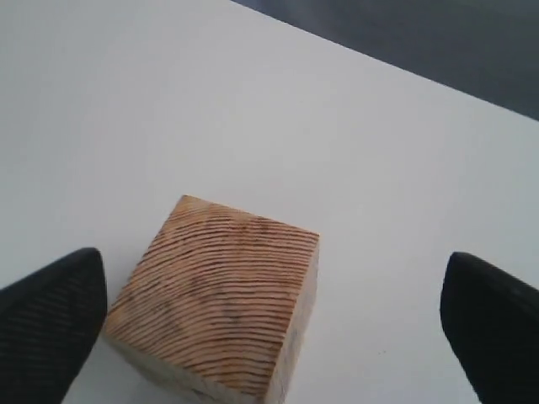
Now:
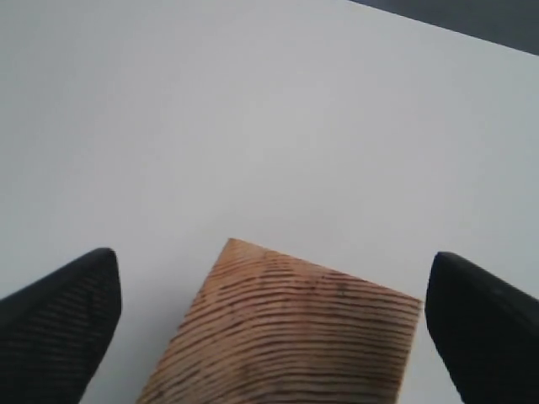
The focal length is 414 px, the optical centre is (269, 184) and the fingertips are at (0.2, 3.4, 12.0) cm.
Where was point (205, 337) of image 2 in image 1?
[164, 261]
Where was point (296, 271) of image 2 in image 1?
[232, 217]
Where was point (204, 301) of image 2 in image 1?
[163, 237]
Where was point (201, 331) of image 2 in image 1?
[161, 256]
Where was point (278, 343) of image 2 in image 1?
[218, 263]
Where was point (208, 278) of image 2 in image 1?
[166, 222]
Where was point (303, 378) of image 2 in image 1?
[236, 284]
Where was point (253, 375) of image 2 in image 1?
[200, 284]
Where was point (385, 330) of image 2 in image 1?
[293, 253]
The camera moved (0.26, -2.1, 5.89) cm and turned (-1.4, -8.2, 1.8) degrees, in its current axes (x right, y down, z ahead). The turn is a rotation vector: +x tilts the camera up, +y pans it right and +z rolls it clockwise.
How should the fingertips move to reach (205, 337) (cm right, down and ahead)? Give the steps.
In image 1: (164, 261)
Lens distortion: small
With the camera's turn undone = (164, 261) rotated by (1.4, 8.2, -1.8) degrees = (228, 251)
Shift in y = 251 - 337 = -86 px
Pixels from centre = 251 - 184 = 67 px
Depth = (focal length * move down - pixels from centre * move ahead) / shift = (414 * (-2.1) - 67 * 5.89) / (-86) = (-869.4 - 394.63) / (-86) = -1264.03 / (-86) = 14.7 cm
Right of the camera = (x - centre x) * depth / focal length = (205 - 269) * 14.7 / 414 = -2.3 cm
Down from the camera = (y - centre y) * depth / focal length = (337 - 184) * 14.7 / 414 = 5.4 cm
From the fingertips = (right, down, depth) - fingertips = (-2.3, 5.4, 14.7) - (0.2, 3.4, 12.0) = (-2.5, 2.0, 2.7) cm
Would closing now pinch that exact spot? no
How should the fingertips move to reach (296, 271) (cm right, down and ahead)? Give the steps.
In image 1: (232, 217)
Lens distortion: small
With the camera's turn undone = (232, 217) rotated by (1.4, 8.2, -1.8) degrees = (292, 207)
Shift in y = 207 - 271 = -64 px
Pixels from centre = 207 - 184 = 23 px
Depth = (focal length * move down - pixels from centre * move ahead) / shift = (414 * (-2.1) - 23 * 5.89) / (-64) = (-869.4 - 135.47) / (-64) = -1004.87 / (-64) = 15.7 cm
Right of the camera = (x - centre x) * depth / focal length = (296 - 269) * 15.7 / 414 = 1.0 cm
Down from the camera = (y - centre y) * depth / focal length = (271 - 184) * 15.7 / 414 = 3.3 cm
From the fingertips = (right, down, depth) - fingertips = (1.0, 3.3, 15.7) - (0.2, 3.4, 12.0) = (0.8, -0.1, 3.7) cm
Would closing now pinch that exact spot? no
